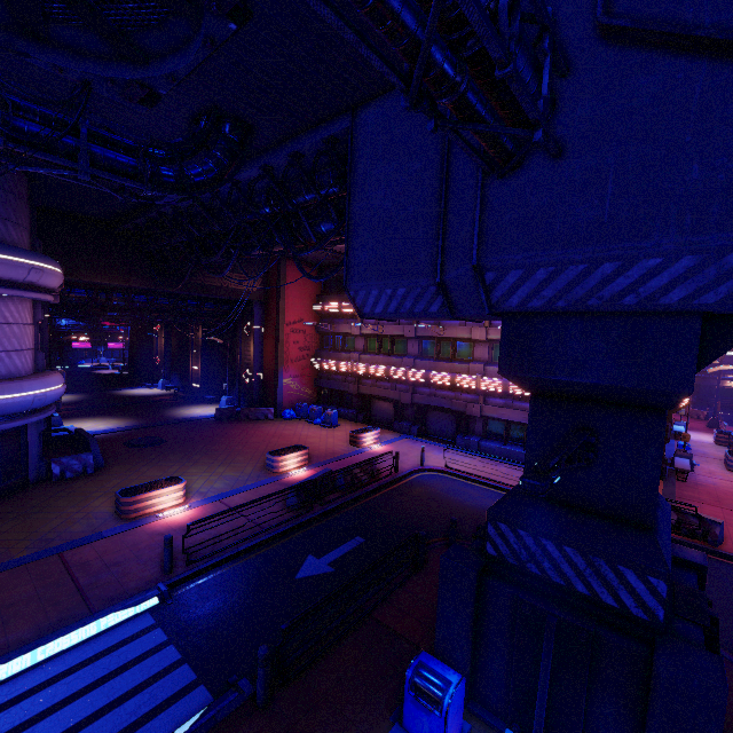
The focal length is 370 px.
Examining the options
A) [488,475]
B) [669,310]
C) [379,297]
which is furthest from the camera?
[488,475]

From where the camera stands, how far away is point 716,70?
4.18 m

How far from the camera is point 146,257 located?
900 inches

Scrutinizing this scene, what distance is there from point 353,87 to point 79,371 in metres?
58.8

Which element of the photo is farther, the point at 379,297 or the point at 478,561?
the point at 379,297

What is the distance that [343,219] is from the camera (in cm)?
1215

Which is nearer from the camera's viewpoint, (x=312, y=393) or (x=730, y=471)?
(x=730, y=471)

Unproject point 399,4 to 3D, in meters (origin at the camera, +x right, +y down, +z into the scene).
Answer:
(0.27, -2.98, 3.01)

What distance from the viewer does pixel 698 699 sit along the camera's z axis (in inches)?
187

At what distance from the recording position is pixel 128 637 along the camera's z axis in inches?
327

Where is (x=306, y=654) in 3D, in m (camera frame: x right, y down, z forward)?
(-1.29, 6.18, 7.86)

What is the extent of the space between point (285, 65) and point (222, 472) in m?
16.0

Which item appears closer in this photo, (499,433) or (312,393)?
(499,433)

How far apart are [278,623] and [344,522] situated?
16.7ft

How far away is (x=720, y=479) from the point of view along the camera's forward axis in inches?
784

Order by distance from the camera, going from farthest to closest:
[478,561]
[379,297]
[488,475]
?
[488,475], [379,297], [478,561]

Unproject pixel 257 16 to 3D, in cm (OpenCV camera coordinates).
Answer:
(-204, -652, 683)

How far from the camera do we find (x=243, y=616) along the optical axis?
907 centimetres

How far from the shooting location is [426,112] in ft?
14.2

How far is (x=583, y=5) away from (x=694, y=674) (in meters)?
8.99

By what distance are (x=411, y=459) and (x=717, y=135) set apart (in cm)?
1840

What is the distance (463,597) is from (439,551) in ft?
17.8

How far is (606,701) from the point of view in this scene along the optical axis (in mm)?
5527
